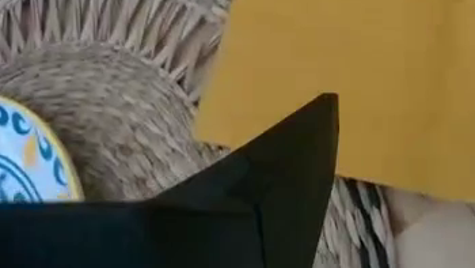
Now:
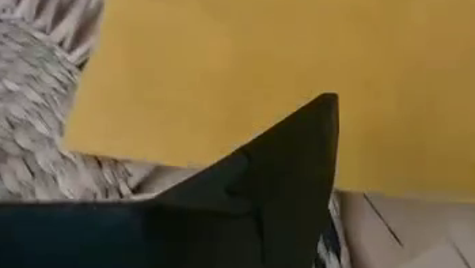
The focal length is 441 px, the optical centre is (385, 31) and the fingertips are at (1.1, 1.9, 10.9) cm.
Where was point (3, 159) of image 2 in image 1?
[129, 154]
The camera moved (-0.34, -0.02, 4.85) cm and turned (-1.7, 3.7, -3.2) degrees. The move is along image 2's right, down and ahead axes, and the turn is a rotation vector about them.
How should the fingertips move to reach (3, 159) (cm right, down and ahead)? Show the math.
Match in image 1: (129, 154)
Lens distortion: small
Without the rotation = (129, 154) rotated by (1.7, -3.7, 3.2) degrees = (85, 129)
Disparity in x = 85 - 3 = 82 px
Pixels from centre = 85 - 385 = -300 px
Depth = (focal length × move right - pixels from centre × move ahead) / disparity = (441 × (-0.34) - (-300) × 4.85) / 82 = (-149.94 - (-1455)) / 82 = 1305.06 / 82 = 15.9 cm
Right of the camera ≈ -13.9 cm
Down from the camera ≈ 4.7 cm
Offset = (right, down, depth) - fingertips = (-13.9, 4.7, 15.9) - (1.1, 1.9, 10.9) = (-15.0, 2.8, 5.0) cm
Would the fingertips close on that exact spot? no
